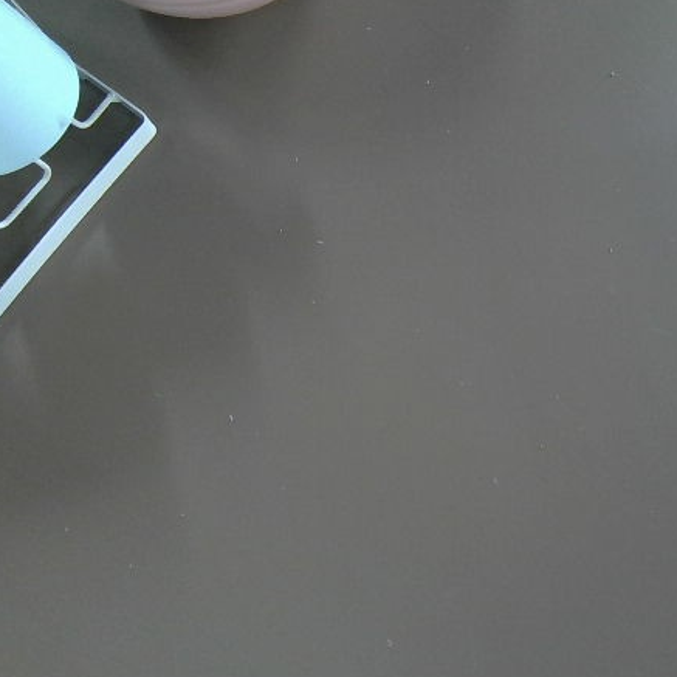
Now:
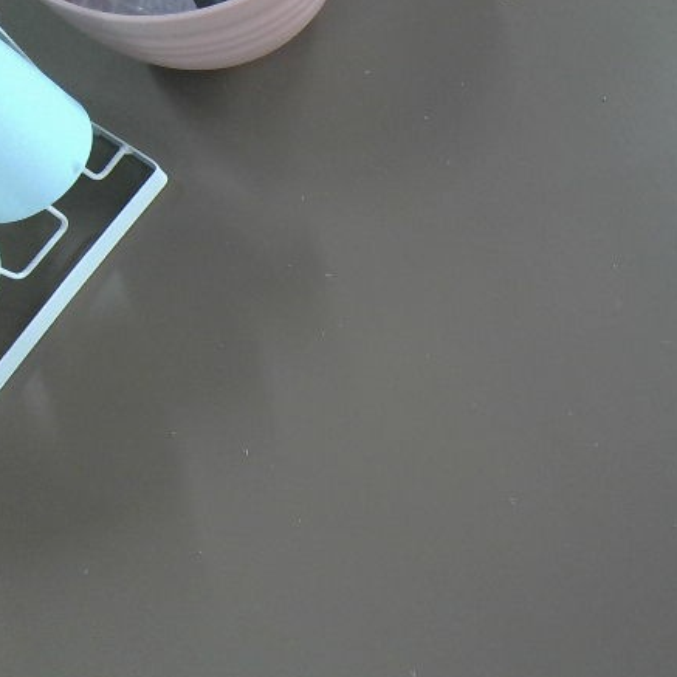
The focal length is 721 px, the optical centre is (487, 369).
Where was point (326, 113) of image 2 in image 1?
[324, 71]
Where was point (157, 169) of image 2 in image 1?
[145, 120]
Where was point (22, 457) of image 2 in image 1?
[3, 411]
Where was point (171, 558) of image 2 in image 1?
[152, 519]
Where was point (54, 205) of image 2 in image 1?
[42, 157]
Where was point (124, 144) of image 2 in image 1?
[111, 92]
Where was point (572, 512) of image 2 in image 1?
[552, 493]
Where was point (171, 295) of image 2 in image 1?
[158, 253]
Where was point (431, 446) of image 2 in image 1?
[416, 422]
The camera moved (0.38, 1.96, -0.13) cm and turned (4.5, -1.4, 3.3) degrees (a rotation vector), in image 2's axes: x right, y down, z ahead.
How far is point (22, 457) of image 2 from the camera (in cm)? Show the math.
In image 1: (3, 411)
Lens distortion: small
With the camera's turn undone = (3, 411) rotated by (-4.5, 1.4, -3.3) degrees = (29, 494)
Shift in y = 494 - 457 = 37 px
Pixels from centre = 494 - 369 = 125 px
Depth = (focal length · move down - pixels from centre · move ahead) / shift = (721 · 1.96 - 125 · (-0.13)) / 37 = (1413.16 - (-16.25)) / 37 = 1429.41 / 37 = 38.6 cm
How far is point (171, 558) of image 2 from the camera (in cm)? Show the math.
In image 1: (152, 519)
Lens distortion: small
With the camera's turn undone = (152, 519) rotated by (-4.5, 1.4, -3.3) degrees = (177, 596)
Shift in y = 596 - 558 = 38 px
Pixels from centre = 596 - 369 = 227 px
Depth = (focal length · move down - pixels from centre · move ahead) / shift = (721 · 1.96 - 227 · (-0.13)) / 38 = (1413.16 - (-29.51)) / 38 = 1442.67 / 38 = 38.0 cm
